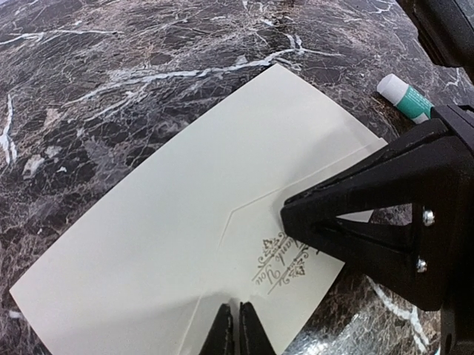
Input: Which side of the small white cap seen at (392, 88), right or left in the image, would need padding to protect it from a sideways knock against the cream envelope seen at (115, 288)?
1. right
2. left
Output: 2. left
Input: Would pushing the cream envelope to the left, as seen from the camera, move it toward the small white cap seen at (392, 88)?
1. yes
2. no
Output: 2. no
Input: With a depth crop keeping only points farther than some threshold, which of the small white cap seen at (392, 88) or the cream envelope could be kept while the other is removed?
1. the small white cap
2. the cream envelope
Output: 1. the small white cap
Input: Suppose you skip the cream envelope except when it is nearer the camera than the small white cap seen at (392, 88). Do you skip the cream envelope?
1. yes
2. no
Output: 2. no
